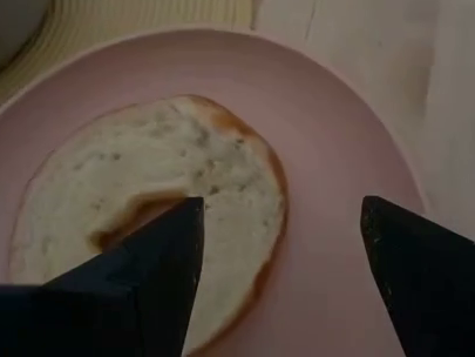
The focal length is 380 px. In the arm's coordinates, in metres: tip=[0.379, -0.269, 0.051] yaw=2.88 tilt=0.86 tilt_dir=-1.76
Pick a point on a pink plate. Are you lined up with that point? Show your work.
Pink plate: pixel (318, 316)
Where the gripper would land if lowered vertically: (291, 257)
Gap right in the picture ≈ 0.009 m
Gap up in the picture ≈ -0.022 m
Picture right, in the arm's axes = (cos(yaw), sin(yaw)) = (cos(2.88), sin(2.88)) = (-0.966, 0.259)
Picture up, in the arm's axes = (-sin(yaw), cos(yaw)) = (-0.259, -0.966)
Move = gap right × picture right + gap up × picture up = 0.009 × (-0.966, 0.259) + (-0.022) × (-0.259, -0.966) = (-0.003, 0.024) m
Target = tip + move = (0.379, -0.269) + (-0.003, 0.024) = (0.376, -0.245) m
Distance to move = √((-0.003)² + 0.024²) = 0.024 m
Lined up (within 0.02 m)? 0.024 ≥ 0.02, so no
